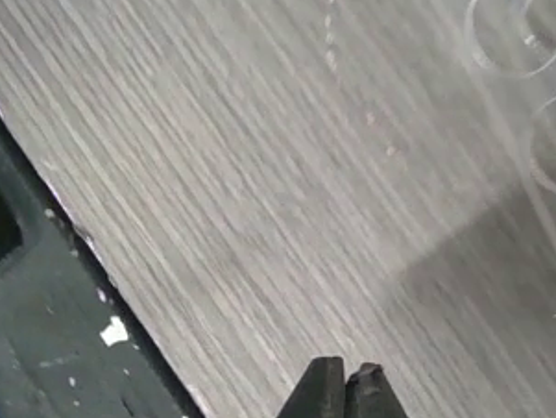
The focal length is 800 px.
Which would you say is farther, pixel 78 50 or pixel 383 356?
pixel 78 50

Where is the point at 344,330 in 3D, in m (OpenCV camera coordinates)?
(0.015, 0.027, 0.177)

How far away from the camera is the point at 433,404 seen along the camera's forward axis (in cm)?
17.0

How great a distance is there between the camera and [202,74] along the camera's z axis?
0.588 ft

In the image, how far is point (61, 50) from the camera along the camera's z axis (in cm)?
19.7

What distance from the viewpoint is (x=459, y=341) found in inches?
6.45

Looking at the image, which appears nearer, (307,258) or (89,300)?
(307,258)

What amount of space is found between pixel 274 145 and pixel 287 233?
2.0 centimetres

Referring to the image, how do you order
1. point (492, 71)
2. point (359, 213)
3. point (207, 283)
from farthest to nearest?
point (207, 283) → point (359, 213) → point (492, 71)

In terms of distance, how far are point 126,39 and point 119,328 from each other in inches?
2.85

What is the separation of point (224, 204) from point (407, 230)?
1.75 inches

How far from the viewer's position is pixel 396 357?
6.79 inches

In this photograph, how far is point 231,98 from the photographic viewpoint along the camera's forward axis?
0.582ft

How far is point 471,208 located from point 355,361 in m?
0.046

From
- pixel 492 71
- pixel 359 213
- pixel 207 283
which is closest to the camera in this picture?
pixel 492 71

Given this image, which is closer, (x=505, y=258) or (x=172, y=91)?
(x=505, y=258)

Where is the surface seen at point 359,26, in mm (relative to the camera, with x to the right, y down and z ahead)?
(16, -35, 158)

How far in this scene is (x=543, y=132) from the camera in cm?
14.4

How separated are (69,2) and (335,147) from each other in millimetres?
73

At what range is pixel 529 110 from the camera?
14.4 cm

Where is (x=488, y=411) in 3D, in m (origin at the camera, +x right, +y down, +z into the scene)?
(0.045, 0.043, 0.164)

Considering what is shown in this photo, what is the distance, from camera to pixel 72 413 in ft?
0.741

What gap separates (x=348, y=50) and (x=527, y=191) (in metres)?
0.045
